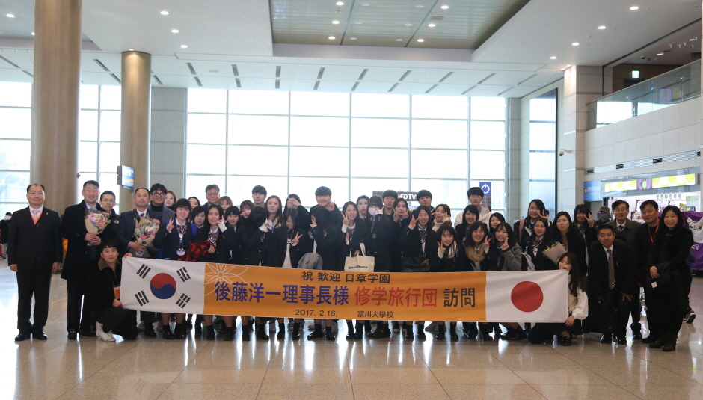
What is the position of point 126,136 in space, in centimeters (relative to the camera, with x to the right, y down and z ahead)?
(-664, -188, 1567)

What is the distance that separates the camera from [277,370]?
15.0 feet

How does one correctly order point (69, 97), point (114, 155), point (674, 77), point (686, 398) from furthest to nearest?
1. point (114, 155)
2. point (674, 77)
3. point (69, 97)
4. point (686, 398)

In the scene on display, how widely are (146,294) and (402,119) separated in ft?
55.6

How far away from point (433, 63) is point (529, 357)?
13402 mm

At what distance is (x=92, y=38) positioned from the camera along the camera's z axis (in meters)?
14.9

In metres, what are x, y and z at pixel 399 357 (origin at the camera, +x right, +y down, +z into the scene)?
(0.46, 1.52, 5.09)

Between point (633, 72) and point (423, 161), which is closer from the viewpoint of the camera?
point (633, 72)

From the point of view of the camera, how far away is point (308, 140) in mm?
21094

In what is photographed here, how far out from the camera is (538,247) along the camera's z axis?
6.06 meters

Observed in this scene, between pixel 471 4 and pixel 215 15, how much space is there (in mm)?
6434

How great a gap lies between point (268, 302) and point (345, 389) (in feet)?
6.01

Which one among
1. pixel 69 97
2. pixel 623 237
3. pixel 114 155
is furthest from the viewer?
pixel 114 155

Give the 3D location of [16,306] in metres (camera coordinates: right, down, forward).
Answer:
(-4.82, 1.54, 7.62)

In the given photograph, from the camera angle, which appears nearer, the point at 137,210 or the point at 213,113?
the point at 137,210

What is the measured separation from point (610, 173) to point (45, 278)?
15738 mm

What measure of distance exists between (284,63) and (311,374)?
14.3 m

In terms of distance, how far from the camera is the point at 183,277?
570cm

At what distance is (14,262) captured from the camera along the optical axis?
18.5ft

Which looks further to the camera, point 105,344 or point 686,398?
point 105,344

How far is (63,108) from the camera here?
9.66 meters

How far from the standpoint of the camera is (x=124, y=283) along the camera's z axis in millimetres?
5645

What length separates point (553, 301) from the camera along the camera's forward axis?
5.69 metres
